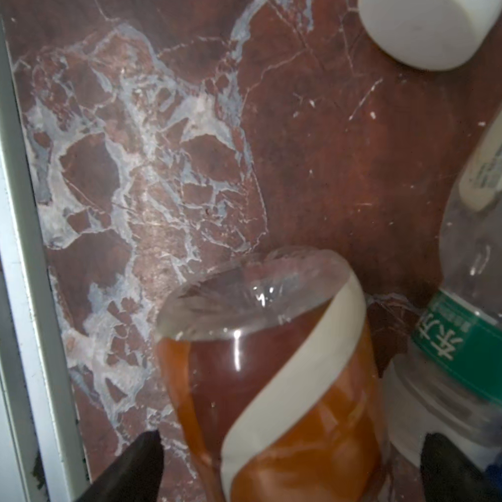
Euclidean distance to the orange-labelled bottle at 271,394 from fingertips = 3.3 centimetres
